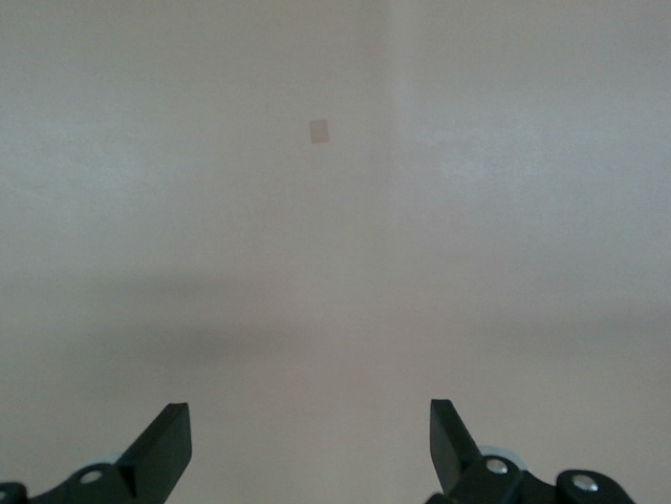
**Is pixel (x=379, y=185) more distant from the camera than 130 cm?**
No.

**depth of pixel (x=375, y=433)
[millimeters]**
592

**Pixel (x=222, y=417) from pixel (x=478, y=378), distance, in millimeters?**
374

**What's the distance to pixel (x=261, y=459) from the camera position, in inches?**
23.4

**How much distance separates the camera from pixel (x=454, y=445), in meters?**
0.117

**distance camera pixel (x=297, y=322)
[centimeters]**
57.1

